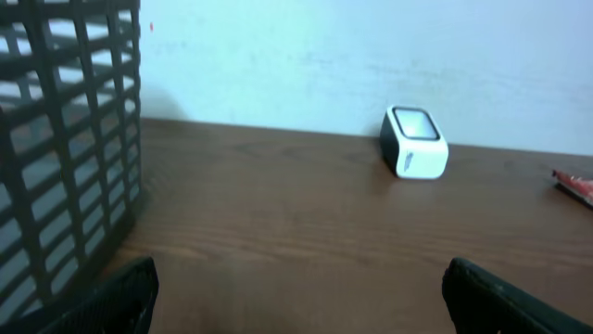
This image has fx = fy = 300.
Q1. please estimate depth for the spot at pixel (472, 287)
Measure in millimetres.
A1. The depth is 81 millimetres.

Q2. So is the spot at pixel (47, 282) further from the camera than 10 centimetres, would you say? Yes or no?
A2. Yes

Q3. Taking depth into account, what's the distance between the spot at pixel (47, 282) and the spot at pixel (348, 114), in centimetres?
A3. The distance is about 51.9 centimetres.

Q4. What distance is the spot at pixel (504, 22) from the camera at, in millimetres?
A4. It's 536 millimetres away.

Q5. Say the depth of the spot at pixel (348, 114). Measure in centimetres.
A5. 60.6 centimetres or so.

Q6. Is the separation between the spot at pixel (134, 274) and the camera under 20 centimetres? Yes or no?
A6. Yes

